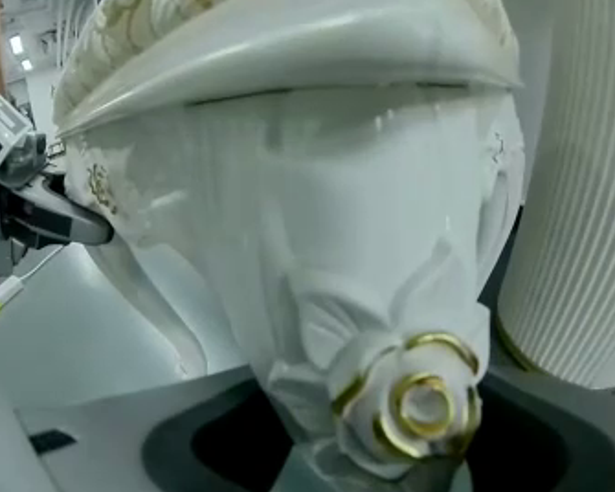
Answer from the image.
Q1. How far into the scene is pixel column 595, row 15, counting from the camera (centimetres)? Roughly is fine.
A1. 12 cm.

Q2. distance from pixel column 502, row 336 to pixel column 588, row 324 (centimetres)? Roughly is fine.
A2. Somewhere around 17 cm.

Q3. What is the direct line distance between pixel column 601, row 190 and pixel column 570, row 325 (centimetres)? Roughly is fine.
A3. About 19 cm.

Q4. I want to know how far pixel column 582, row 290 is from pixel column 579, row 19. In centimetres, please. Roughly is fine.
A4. About 31 cm, straight-line.

